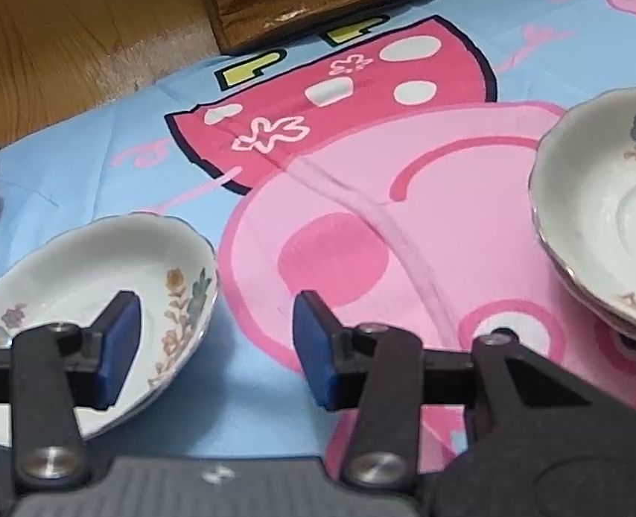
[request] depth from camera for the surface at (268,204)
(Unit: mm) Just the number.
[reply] 252
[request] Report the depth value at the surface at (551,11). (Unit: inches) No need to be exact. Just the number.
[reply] 13
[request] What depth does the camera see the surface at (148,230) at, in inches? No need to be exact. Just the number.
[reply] 7
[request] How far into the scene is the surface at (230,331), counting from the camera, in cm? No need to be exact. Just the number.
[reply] 20
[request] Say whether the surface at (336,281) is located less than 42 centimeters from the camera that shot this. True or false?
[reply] True.
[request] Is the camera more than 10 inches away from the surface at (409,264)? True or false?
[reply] False.
